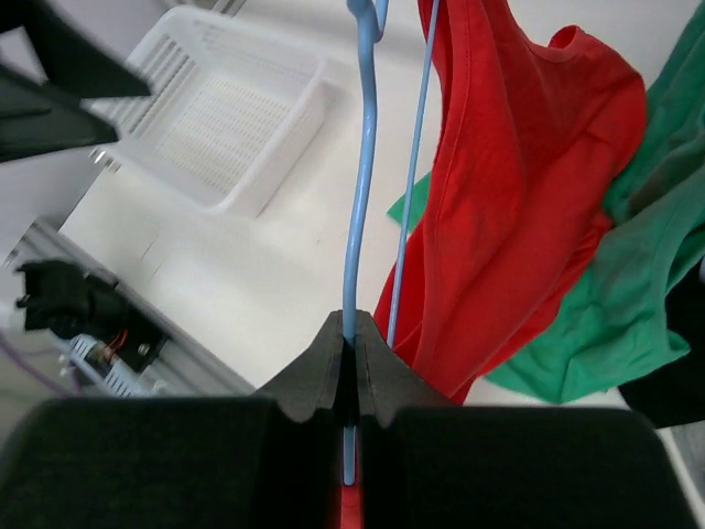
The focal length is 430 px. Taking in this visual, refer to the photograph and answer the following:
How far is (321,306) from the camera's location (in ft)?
1.790

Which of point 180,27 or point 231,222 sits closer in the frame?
point 231,222

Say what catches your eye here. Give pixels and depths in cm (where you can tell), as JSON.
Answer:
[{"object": "white basket", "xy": [237, 121], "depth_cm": 69.4}, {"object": "hanger wire", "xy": [361, 165]}]

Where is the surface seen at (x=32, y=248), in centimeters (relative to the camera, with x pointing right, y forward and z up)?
(-57.1, 75.6, 3.9)

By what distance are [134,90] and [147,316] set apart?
0.367 meters

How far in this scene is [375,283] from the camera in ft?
1.751

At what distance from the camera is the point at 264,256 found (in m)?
0.597

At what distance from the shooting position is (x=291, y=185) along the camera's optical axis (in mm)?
622

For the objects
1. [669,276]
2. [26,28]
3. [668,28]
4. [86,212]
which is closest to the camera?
[669,276]

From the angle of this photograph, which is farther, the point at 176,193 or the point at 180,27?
the point at 180,27

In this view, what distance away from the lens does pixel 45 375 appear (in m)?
0.654

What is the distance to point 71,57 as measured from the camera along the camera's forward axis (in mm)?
319

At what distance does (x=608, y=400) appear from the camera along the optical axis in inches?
16.46

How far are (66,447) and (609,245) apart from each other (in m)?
0.358

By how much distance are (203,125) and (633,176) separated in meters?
0.625

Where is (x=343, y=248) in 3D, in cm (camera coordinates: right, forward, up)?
(-1.4, 56.3, 2.8)

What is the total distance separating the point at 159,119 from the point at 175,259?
26.4 cm

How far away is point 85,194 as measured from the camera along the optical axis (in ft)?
2.510
